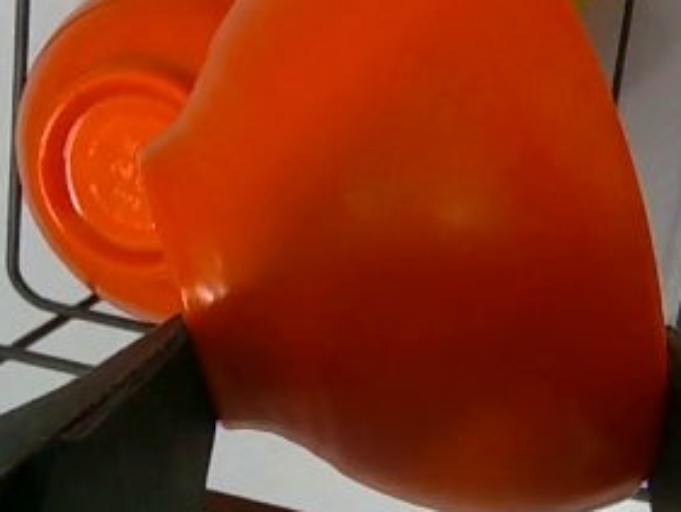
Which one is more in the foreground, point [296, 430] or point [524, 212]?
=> Point [524, 212]
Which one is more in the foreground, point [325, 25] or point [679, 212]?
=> Point [325, 25]
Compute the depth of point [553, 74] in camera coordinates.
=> 4.4 inches
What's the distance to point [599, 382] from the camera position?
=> 4.6 inches
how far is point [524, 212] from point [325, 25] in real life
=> 1.4 inches
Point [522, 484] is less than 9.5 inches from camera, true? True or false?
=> True
